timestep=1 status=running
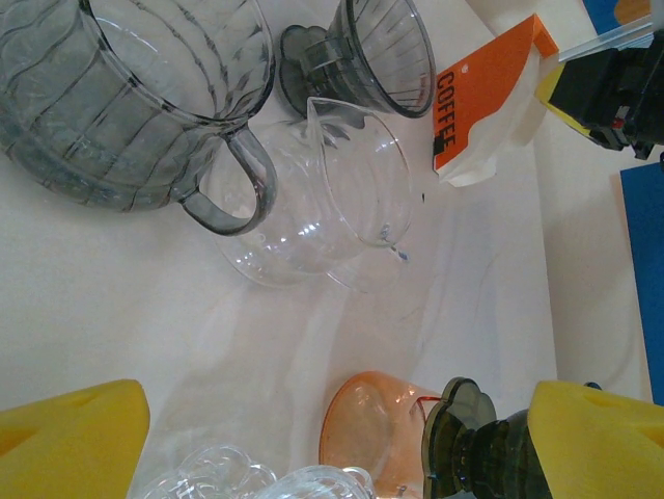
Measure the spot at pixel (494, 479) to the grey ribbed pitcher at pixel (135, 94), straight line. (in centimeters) As the crow flies, the spot at pixel (494, 479) to the grey ribbed pitcher at pixel (135, 94) is 24.6 cm.
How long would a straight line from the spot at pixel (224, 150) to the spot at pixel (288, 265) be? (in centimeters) The distance of the spot at pixel (224, 150) from the spot at pixel (288, 265) is about 8.6 cm.
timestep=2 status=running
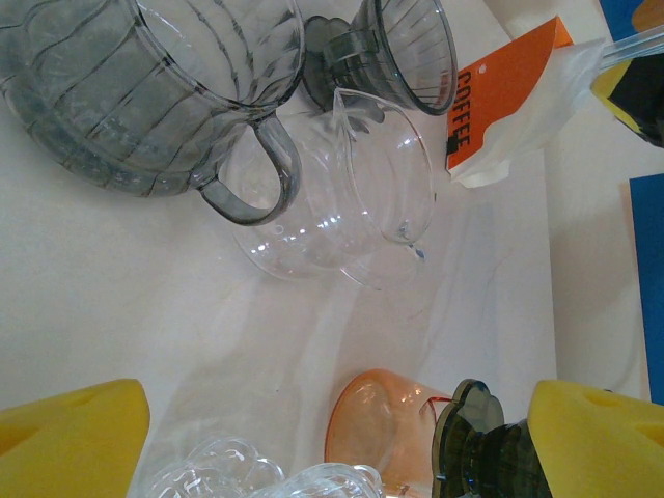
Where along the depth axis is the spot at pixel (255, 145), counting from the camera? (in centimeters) The distance from the camera to the spot at pixel (255, 145) comes out to 26.2 cm.
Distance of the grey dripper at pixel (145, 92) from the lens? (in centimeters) The z-distance from the camera to the grey dripper at pixel (145, 92) is 13.9 cm.
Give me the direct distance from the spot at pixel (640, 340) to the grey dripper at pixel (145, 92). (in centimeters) Straight-line distance, the spot at pixel (640, 340) to the grey dripper at pixel (145, 92): 82.7 cm.
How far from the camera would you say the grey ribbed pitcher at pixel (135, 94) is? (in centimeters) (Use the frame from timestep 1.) Looking through the camera, the grey ribbed pitcher at pixel (135, 94) is about 13.3 cm away.
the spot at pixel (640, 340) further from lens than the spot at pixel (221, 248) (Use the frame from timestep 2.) Yes.
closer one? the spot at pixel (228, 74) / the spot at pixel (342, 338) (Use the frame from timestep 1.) Of the spot at pixel (228, 74) and the spot at pixel (342, 338), the camera is closer to the spot at pixel (228, 74).
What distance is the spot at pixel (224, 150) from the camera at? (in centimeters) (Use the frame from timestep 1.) From the lens, the spot at pixel (224, 150) is about 25.8 cm away.
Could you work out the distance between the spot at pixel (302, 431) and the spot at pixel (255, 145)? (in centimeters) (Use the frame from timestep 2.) The direct distance between the spot at pixel (302, 431) and the spot at pixel (255, 145) works out to 19.1 cm.
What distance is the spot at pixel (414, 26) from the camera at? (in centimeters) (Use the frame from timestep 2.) The estimated depth of the spot at pixel (414, 26) from the camera is 31.1 cm.
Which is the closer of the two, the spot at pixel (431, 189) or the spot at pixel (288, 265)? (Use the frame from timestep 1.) Comparing the spot at pixel (431, 189) with the spot at pixel (288, 265), the nearer to the camera is the spot at pixel (288, 265).
